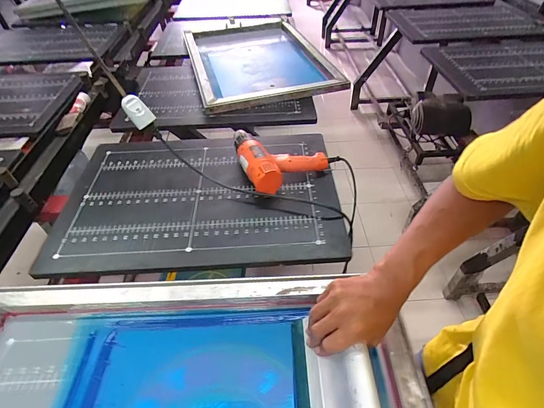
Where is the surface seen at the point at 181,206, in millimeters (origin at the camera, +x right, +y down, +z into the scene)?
(-197, 5, 703)

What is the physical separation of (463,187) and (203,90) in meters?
0.923

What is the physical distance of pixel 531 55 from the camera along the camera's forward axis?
1.208m

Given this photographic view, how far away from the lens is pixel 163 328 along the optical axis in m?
0.509

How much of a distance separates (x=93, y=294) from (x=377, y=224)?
5.750ft

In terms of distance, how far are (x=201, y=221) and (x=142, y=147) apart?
0.322 m

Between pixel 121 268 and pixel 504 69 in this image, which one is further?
pixel 504 69

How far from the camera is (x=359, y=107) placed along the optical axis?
269.1cm

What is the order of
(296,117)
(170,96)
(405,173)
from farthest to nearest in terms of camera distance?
(405,173) → (170,96) → (296,117)

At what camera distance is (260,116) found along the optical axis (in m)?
0.946

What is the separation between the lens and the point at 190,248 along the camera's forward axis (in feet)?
2.039

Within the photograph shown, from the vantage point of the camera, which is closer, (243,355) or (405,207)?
(243,355)

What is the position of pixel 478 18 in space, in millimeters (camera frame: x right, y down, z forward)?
(996, -892, 1520)

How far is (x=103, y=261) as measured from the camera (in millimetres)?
599

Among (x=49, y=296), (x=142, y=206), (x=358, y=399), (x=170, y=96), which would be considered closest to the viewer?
(x=358, y=399)

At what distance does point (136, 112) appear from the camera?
663 millimetres

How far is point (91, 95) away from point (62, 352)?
2.950 feet

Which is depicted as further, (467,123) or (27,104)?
(467,123)

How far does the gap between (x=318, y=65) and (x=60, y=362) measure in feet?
3.765

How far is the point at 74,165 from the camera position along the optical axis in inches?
66.91

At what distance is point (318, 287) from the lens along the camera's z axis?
0.524m

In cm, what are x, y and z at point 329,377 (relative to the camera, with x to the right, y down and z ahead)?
(7.1, 21.4, 39.3)

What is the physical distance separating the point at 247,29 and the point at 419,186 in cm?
132.8
